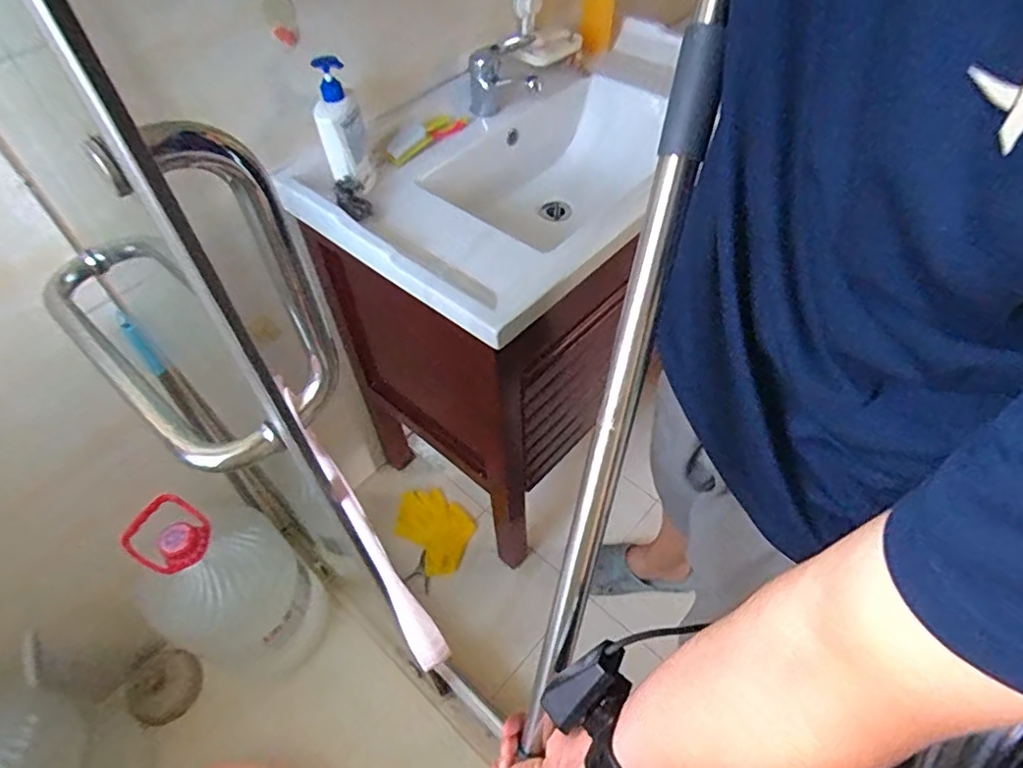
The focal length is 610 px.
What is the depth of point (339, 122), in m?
0.86
